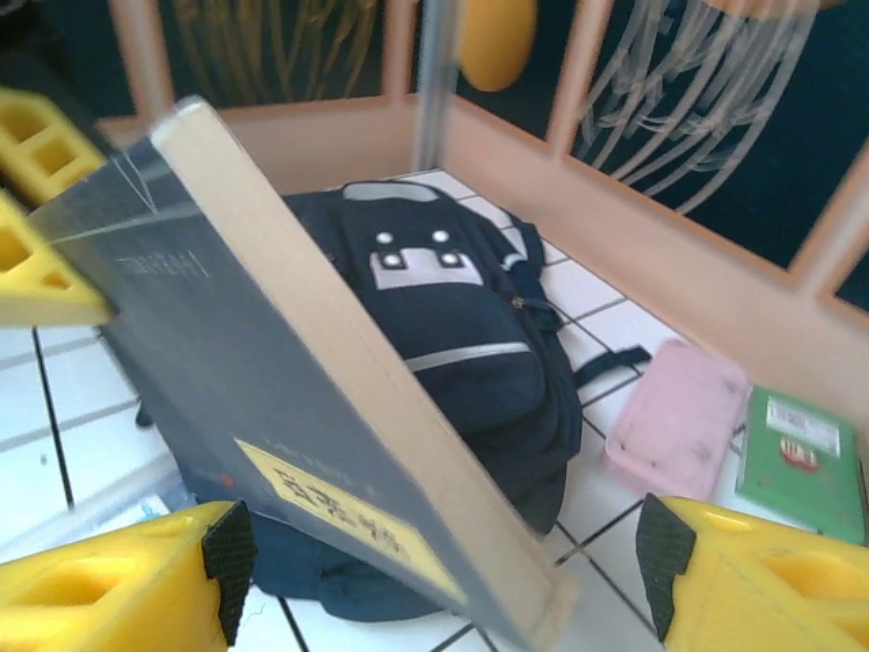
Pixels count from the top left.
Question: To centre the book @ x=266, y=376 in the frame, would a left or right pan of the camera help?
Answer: Left.

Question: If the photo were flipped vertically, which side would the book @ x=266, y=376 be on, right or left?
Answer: Left.

